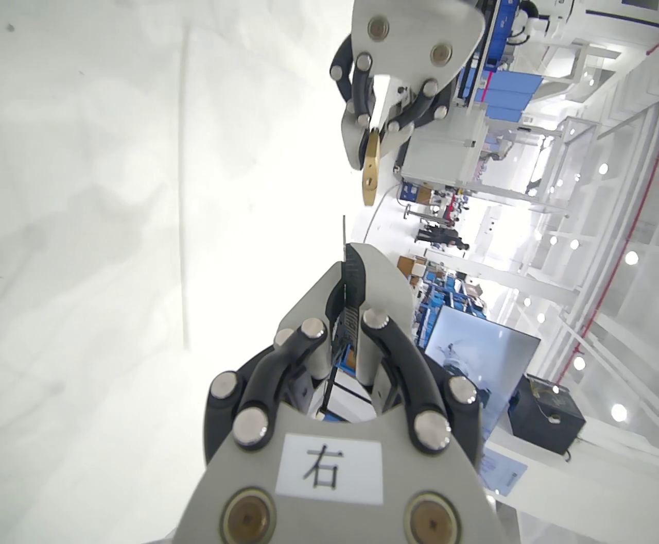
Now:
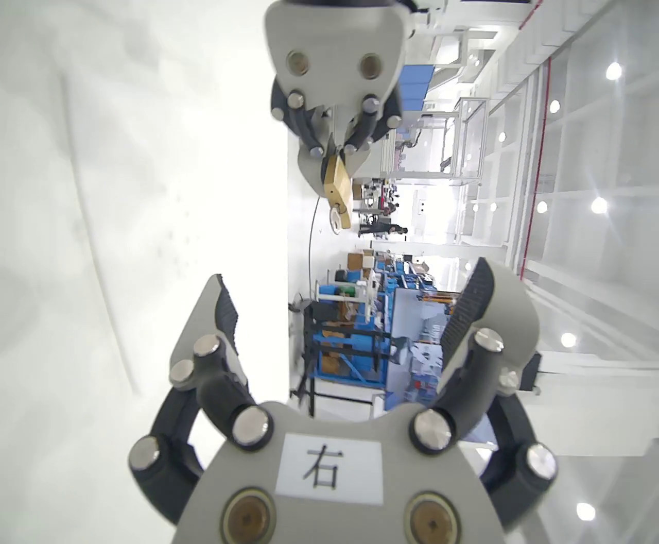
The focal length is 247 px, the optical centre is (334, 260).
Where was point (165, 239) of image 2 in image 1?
[242, 204]
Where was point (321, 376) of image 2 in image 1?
[343, 368]
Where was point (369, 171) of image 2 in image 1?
[444, 177]
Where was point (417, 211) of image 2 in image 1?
[485, 229]
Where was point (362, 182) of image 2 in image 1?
[433, 187]
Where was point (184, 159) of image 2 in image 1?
[275, 130]
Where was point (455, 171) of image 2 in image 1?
[542, 196]
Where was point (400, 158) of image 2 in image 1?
[481, 169]
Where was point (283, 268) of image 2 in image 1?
[338, 257]
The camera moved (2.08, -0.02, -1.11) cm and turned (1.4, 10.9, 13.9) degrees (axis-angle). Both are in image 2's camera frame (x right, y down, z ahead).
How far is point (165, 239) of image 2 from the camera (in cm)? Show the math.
In image 1: (242, 204)
Lens distortion: too large to triangulate
Depth by eye ≈ 25.1 cm
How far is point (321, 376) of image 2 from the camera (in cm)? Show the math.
In image 1: (343, 368)
Lens distortion: small
Without the rotation = (343, 368) rotated by (-1.4, -10.9, -13.9) degrees = (323, 376)
Parallax in x = 323 − 321 = 2 px, too small to triangulate
Depth by eye ≈ 315.4 cm
